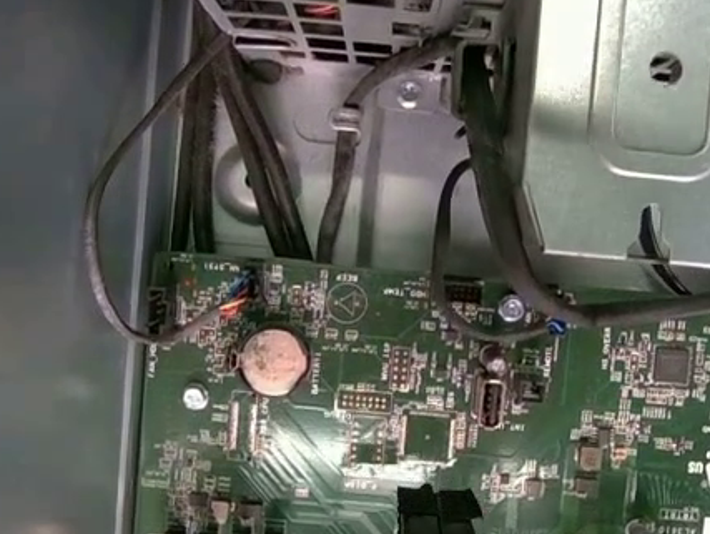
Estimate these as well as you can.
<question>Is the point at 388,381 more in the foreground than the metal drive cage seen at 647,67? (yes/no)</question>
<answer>no</answer>
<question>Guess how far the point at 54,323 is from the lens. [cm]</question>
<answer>15.4 cm</answer>
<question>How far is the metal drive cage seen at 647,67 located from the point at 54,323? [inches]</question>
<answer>5.4 in</answer>
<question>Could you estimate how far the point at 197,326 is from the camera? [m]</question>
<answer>0.189 m</answer>
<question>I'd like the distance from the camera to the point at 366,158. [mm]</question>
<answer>216 mm</answer>
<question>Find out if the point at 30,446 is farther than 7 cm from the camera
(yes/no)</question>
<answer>yes</answer>
